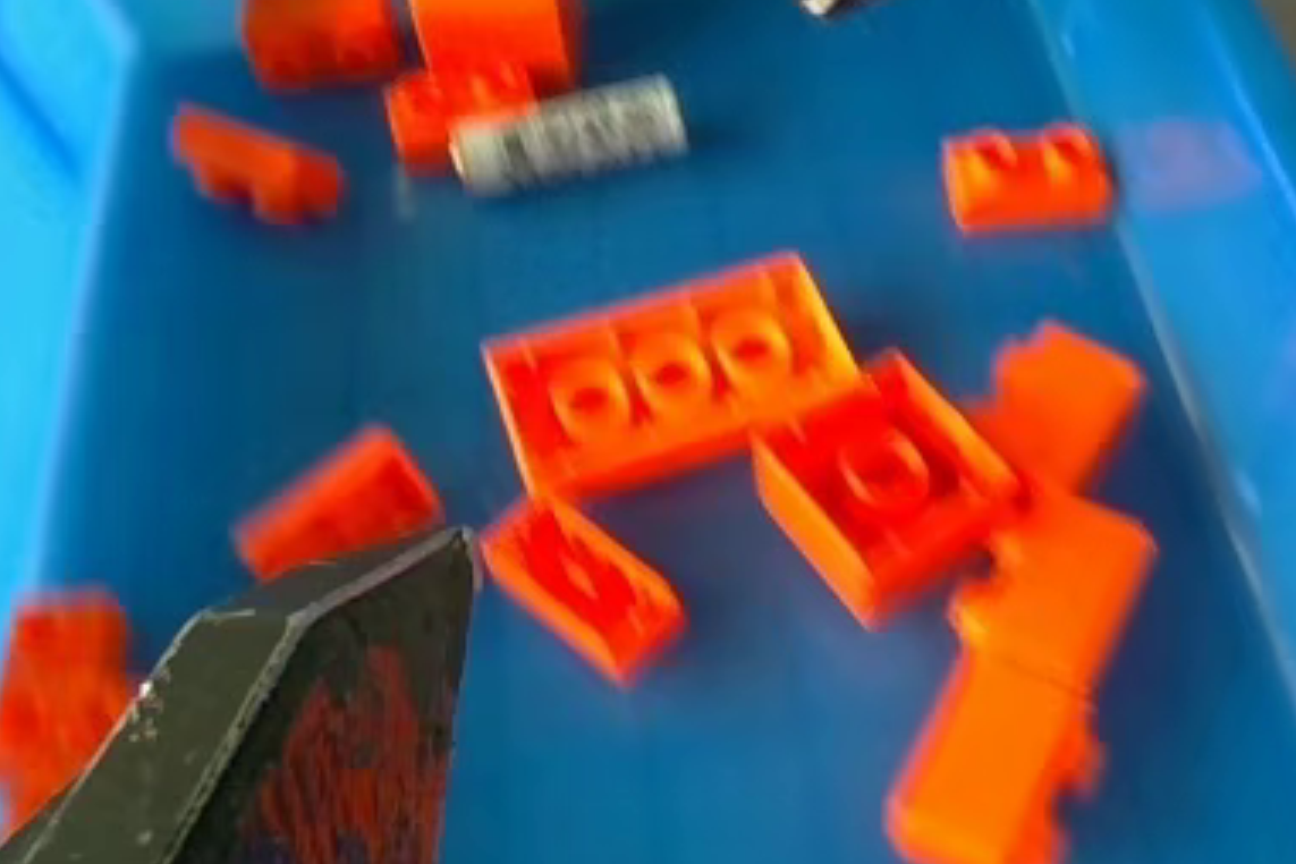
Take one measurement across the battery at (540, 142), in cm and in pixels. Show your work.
Physical size ≈ 4.6 cm
Edge pixels: (452, 161), (682, 112)
Size in pixels = √((682 − 452)² + (161 − 112)²) = 235 px
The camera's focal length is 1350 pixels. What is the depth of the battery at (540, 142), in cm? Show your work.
Depth = focal length × physical size / size in pixels = 1350 × 4.6 / 235 = 26.4 cm
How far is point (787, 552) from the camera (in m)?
0.227
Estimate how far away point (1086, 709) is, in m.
0.198
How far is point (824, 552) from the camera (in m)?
0.213
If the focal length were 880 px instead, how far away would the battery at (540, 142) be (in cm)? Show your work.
Depth = focal length × physical size / size in pixels = 880 × 4.6 / 235 = 17.2 cm
